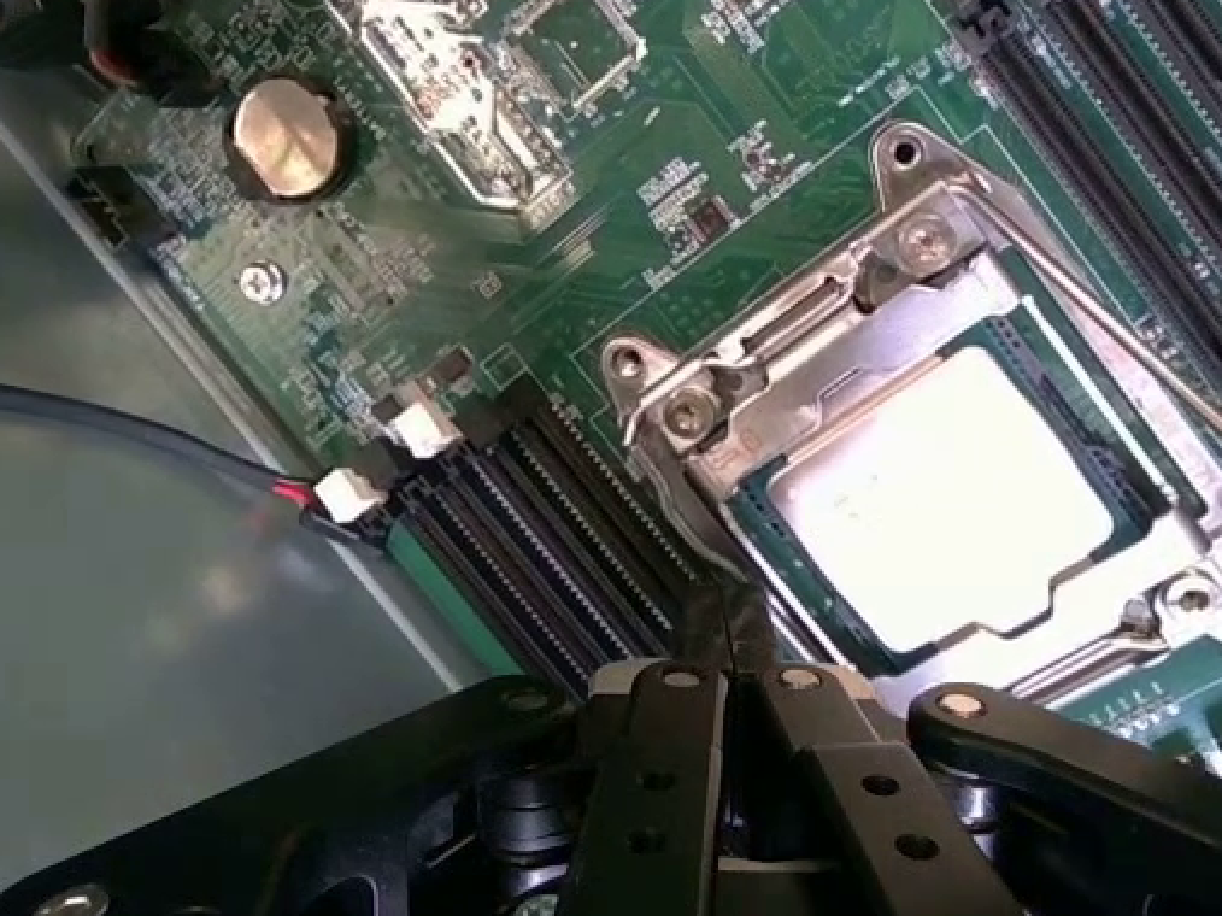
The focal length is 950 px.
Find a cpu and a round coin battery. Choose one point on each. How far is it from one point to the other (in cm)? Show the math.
Cpu: pixel (950, 497), depth: about 15.0 cm
Round coin battery: pixel (290, 141), depth: about 16.2 cm
Offset in the image plane: about 12.5 cm
Depth offset = 16.2 - 15.0 = 1.2 cm
Total distance = sqrt(offset in the image plane^2 + depth offset^2) = sqrt(12.5^2 + 1.2^2) = 12.6 cm
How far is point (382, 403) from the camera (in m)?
0.177
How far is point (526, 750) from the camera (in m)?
0.100
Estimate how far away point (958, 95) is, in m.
0.142
